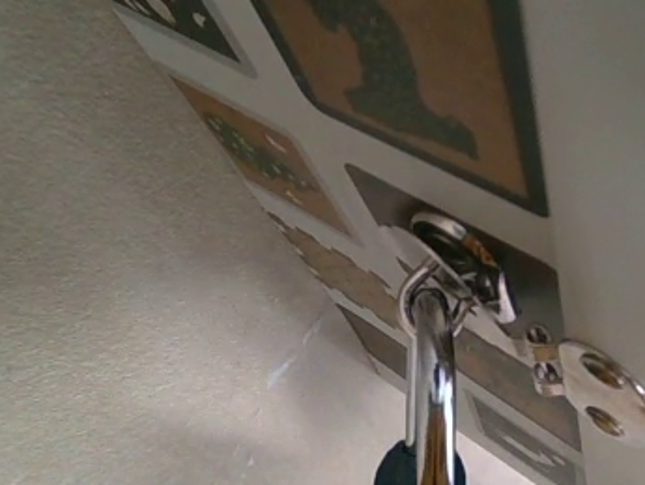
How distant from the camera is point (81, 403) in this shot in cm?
12.3

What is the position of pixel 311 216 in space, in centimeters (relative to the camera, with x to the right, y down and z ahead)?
(-0.2, -0.4, 11.7)

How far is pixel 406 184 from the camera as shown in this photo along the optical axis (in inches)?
3.21

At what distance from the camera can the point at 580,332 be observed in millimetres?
77

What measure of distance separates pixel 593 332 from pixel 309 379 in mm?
105

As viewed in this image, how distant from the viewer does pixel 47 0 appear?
0.296 feet

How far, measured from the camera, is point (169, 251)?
0.122 metres

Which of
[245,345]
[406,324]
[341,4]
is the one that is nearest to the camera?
[341,4]

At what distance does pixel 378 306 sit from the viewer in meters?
0.136

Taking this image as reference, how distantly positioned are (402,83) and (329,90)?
0.013 meters

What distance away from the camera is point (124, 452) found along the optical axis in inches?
5.35

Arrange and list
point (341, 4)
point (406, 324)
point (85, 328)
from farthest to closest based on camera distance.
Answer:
point (85, 328) > point (406, 324) > point (341, 4)

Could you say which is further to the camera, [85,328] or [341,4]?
[85,328]

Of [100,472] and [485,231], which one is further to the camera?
[100,472]

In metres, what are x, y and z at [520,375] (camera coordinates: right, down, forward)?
(0.029, 0.019, 0.102)

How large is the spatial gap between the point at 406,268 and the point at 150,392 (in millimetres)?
56

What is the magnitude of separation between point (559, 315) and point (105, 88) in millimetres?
65

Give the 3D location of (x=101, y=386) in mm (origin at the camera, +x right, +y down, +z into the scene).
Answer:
(-36, 24, 124)

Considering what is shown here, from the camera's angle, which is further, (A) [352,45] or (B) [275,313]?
(B) [275,313]

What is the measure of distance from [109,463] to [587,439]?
0.084 metres

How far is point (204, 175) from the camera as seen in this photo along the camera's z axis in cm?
12.0

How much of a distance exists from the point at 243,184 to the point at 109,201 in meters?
0.025

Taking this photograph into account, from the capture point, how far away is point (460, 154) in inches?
2.66
